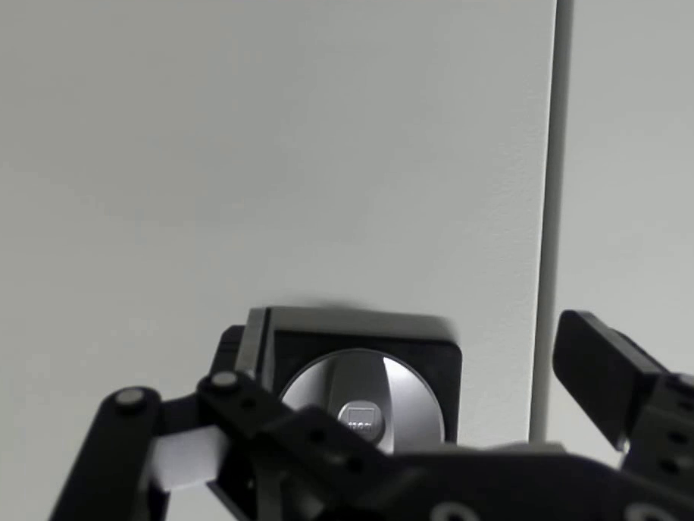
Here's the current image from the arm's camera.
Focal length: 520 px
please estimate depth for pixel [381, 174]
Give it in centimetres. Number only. 22.6
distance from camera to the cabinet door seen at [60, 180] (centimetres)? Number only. 21.3
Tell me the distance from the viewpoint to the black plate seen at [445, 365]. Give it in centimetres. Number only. 22.5
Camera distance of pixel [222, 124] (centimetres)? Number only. 21.9
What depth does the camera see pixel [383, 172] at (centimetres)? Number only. 22.6
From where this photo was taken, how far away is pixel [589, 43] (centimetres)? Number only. 23.6
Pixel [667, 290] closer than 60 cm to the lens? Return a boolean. True
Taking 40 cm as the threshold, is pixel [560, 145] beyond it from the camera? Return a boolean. False
